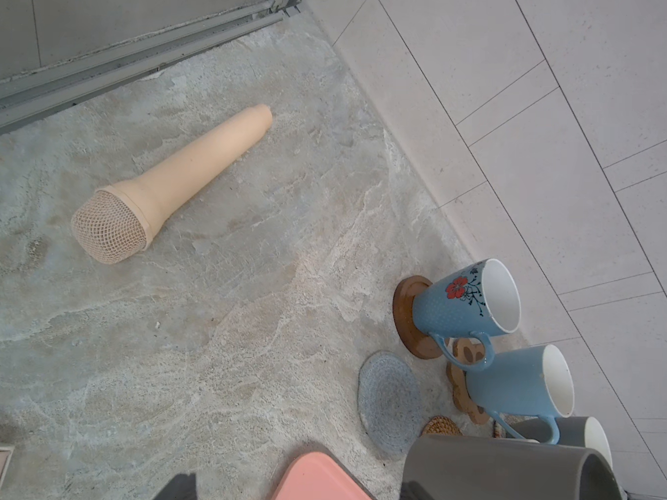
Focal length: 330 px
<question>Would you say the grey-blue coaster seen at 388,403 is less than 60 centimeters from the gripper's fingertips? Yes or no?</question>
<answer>Yes.</answer>
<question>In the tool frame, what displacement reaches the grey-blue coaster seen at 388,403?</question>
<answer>Right: 11.0 centimeters, down: 18.8 centimeters and forward: 23.5 centimeters.</answer>
